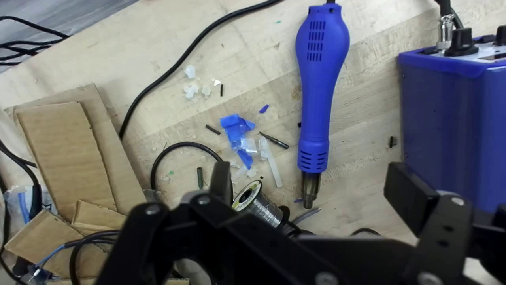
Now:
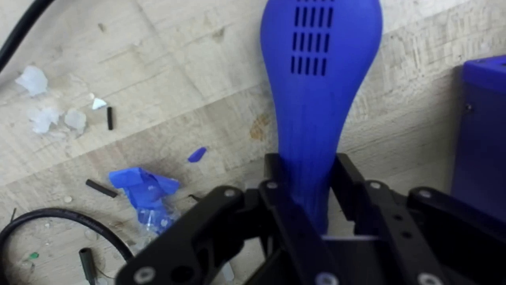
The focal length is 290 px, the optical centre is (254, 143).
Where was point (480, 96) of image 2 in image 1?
[406, 69]
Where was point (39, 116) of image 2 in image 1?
[189, 89]
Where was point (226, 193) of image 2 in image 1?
on the gripper
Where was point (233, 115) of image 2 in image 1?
[282, 86]
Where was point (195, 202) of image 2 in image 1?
[262, 136]
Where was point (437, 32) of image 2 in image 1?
[384, 39]
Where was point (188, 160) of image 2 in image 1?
[259, 112]
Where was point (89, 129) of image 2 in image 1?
[210, 96]
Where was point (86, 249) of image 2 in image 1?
[200, 167]
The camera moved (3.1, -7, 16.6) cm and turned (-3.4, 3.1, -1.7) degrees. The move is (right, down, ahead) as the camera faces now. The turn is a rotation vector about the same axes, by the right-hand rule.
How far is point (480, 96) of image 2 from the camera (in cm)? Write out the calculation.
In image 1: (406, 69)
Lens distortion: small
Corrected for the turn = (406, 69) rotated by (3.4, -3.1, 1.7) degrees = (391, 57)
Parallax in x = 391 - 480 = -89 px
Pixels from centre = 391 - 254 = 137 px
Depth = (focal length * move right - pixels from centre * move ahead) / parallax = (290 * 3.1 - 137 * 16.6) / (-89) = (899 - 2274.2) / (-89) = -1375.2 / (-89) = 15.5 cm
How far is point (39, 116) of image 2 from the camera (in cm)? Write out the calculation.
In image 1: (189, 89)
Lens distortion: small
Corrected for the turn = (189, 89) rotated by (3.4, -3.1, 1.7) degrees = (173, 68)
Parallax in x = 173 - 39 = 134 px
Pixels from centre = 173 - 254 = -81 px
Depth = (focal length * move right - pixels from centre * move ahead) / parallax = (290 * 3.1 - (-81) * 16.6) / 134 = (899 - (-1344.6)) / 134 = 2243.6 / 134 = 16.7 cm
